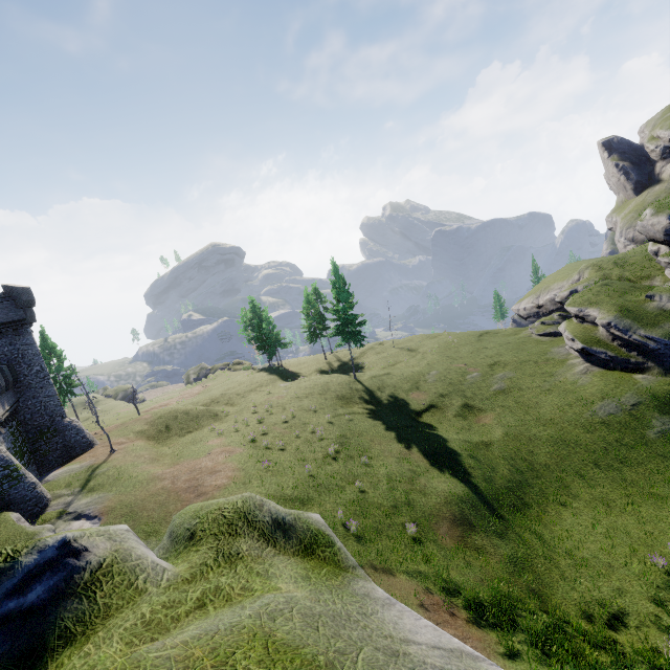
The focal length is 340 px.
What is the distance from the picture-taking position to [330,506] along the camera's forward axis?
64.3 feet

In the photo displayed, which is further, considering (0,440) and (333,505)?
(0,440)

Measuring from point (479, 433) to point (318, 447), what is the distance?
14.1 metres

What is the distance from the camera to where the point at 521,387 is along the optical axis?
109 feet

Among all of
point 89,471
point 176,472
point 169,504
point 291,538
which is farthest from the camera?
point 89,471

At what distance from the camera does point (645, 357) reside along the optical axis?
92.1 feet

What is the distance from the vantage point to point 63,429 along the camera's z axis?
30469 mm

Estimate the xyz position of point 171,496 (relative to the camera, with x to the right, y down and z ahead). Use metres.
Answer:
(-10.42, 10.28, 21.30)

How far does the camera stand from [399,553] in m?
16.8

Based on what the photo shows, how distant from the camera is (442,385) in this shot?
37344 millimetres

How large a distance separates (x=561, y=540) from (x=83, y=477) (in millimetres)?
32134

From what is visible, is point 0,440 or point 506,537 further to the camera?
point 0,440

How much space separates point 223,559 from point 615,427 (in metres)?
31.5

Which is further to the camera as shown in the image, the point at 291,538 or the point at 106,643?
the point at 291,538

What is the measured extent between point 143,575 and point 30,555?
0.74 meters

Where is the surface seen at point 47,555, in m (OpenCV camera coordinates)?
(-1.95, 1.50, 2.28)

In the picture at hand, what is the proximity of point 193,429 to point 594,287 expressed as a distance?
44.5 meters

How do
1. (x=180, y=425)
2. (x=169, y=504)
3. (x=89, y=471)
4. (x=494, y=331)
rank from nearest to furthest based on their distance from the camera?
(x=169, y=504)
(x=89, y=471)
(x=180, y=425)
(x=494, y=331)

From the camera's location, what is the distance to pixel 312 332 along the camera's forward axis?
57.2 m

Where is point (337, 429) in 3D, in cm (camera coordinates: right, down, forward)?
(24, 859, 3036)

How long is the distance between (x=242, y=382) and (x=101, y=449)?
20.5m

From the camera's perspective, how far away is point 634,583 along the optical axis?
15.9 meters

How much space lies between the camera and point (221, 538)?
3211 millimetres
